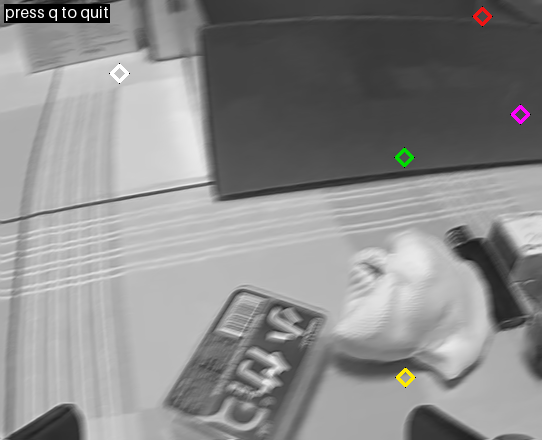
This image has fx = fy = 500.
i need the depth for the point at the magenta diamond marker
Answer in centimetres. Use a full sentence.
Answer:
Measured from the camera, the point at the magenta diamond marker is 35.6 cm away.
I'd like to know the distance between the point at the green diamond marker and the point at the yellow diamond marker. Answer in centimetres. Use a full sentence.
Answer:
The direct distance between the point at the green diamond marker and the point at the yellow diamond marker works out to 17.5 cm.
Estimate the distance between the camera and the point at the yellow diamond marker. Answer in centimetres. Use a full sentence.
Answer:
Seen from the camera, the point at the yellow diamond marker lies at a depth of 25.1 cm.
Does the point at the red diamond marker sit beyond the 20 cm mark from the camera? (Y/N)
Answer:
Y
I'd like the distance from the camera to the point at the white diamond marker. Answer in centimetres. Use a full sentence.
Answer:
Looking through the camera, the point at the white diamond marker is about 49.9 cm away.
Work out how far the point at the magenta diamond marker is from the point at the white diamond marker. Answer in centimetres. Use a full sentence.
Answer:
distance from the point at the magenta diamond marker to the point at the white diamond marker is roughly 38.9 cm
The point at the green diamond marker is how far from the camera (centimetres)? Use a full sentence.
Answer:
The point at the green diamond marker appears at a camera distance of 36.5 cm.
